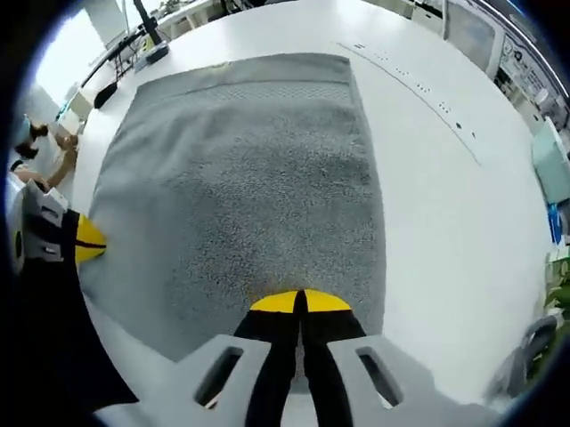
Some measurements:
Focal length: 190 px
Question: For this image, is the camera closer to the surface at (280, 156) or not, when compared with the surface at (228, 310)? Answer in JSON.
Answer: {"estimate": false}

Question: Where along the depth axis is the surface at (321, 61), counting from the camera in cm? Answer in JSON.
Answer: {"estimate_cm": 16.9}

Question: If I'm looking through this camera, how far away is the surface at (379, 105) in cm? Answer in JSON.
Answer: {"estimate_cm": 16.8}

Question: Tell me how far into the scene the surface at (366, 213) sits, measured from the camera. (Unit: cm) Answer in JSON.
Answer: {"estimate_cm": 12.5}

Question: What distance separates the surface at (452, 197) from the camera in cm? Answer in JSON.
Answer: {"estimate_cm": 13.6}

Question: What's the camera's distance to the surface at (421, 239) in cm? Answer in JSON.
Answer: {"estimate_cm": 12.6}

